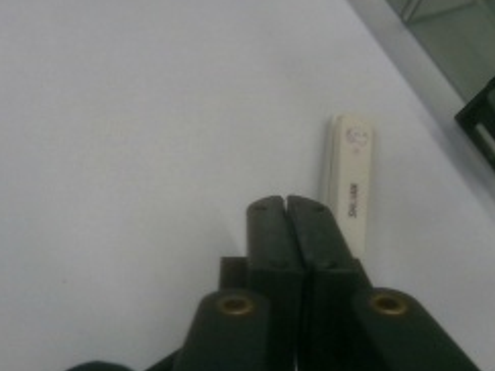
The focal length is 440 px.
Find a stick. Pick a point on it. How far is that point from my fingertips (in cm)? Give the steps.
Where the fingertips would meet: pixel (278, 227), depth: about 11.2 cm
Stick: pixel (349, 166), depth: about 14.1 cm
Ahead = object depth - fingertip depth = 14.1 - 11.2 = 2.9 cm
Right of the fingertips: about 2.5 cm
Down from the fingertips: about -1.8 cm
Distance = sqrt(ahead^2 + right^2 + down^2) = sqrt(2.9^2 + 2.5^2 + (-1.8)^2) = 4.2 cm
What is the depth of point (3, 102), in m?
0.139
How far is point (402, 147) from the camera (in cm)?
15.1
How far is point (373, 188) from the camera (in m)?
0.144
